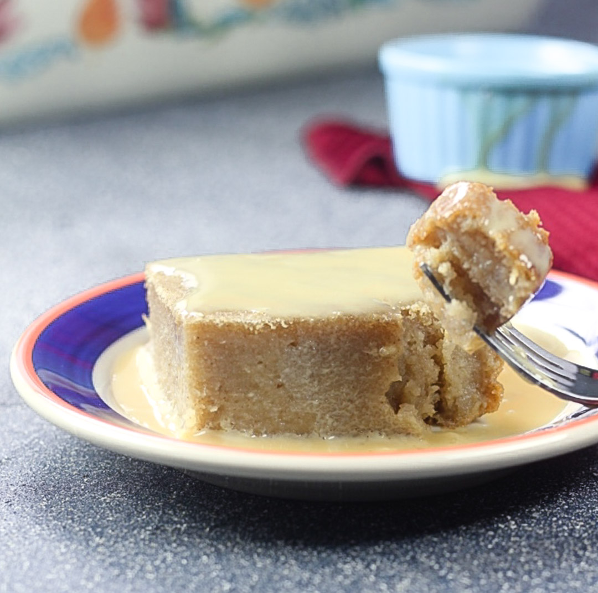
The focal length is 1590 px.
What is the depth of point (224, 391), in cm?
40.2
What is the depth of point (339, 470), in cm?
35.4
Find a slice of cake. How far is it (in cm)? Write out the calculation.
Pixel: (308, 346)
Edges: (148, 324), (498, 372)
Apparent size = sqrt((498 - 148)^2 + (372 - 324)^2) = 353 px
Physical size ≈ 9.0 cm
Depth = focal length * physical size / apparent size = 1590 * 9.0 / 353 = 40.5 cm
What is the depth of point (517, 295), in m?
0.38
